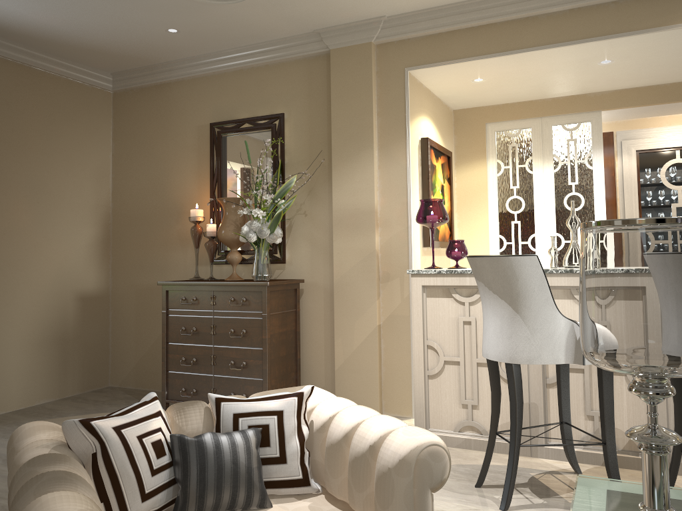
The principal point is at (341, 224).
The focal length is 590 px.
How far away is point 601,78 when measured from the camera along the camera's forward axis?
3797 millimetres

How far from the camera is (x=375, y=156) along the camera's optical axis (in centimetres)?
358

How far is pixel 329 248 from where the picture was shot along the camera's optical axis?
12.2 feet

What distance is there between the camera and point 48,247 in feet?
13.2

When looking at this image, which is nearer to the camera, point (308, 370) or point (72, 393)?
point (308, 370)

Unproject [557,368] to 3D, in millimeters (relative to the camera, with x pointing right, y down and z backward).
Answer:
(933, 623, -2545)

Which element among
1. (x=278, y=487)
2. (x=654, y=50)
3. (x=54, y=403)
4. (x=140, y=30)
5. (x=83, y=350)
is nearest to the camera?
(x=278, y=487)

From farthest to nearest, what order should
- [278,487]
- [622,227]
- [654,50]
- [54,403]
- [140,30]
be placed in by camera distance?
[54,403] > [140,30] > [654,50] > [278,487] > [622,227]

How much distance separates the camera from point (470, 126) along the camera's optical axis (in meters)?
4.47

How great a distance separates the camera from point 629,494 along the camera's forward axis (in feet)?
24.1

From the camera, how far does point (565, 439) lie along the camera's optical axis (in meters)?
2.29

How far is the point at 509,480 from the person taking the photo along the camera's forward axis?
2.19m

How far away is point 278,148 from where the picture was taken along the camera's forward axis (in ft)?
12.9

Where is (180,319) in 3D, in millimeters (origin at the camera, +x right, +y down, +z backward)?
(-992, 594, -3651)

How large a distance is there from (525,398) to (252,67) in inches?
107

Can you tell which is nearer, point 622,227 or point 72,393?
point 622,227

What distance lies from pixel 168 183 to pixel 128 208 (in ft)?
1.39

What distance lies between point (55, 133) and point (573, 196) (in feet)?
12.0

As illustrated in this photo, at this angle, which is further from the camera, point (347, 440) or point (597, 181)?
point (597, 181)

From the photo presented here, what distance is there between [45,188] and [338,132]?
206 centimetres

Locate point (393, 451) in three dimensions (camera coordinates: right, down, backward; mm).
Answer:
(112, 486, -1259)

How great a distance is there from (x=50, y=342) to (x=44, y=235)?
73 cm

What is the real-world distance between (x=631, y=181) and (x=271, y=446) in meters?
4.89
